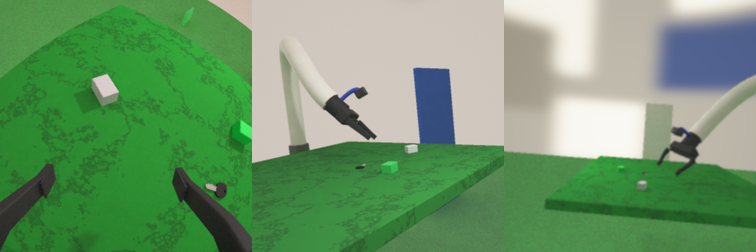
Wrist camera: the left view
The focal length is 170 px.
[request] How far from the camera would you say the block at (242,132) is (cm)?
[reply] roughly 22.5 centimeters
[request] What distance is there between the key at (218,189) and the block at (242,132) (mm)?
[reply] roughly 100 millimeters
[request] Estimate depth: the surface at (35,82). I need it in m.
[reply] roughly 0.216 meters
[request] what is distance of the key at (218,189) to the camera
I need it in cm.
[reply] roughly 19.7 centimeters
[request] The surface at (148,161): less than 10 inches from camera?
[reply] yes
